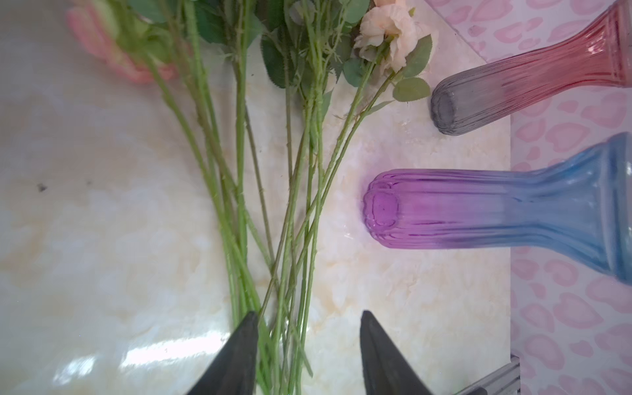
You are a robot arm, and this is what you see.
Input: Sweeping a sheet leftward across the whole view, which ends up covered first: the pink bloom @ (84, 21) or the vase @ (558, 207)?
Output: The vase
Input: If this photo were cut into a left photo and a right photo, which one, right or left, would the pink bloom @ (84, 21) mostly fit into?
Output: Left
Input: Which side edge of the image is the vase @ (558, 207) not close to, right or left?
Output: Left
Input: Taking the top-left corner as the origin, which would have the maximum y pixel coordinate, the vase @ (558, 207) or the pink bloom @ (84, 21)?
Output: The vase
